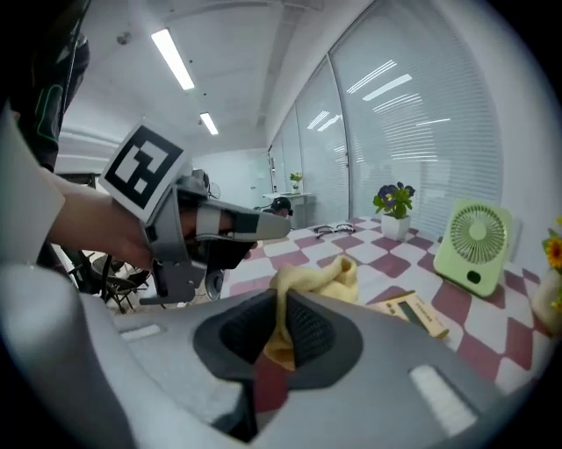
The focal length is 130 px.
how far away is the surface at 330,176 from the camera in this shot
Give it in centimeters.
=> 140.4 cm
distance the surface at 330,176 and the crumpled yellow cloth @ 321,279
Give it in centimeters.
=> 150.7 cm
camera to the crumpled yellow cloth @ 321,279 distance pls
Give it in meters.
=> 0.114 m
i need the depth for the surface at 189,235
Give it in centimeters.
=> 10.2 cm
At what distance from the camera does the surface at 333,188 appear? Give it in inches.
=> 55.1 in
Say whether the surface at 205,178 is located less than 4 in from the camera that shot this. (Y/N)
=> N
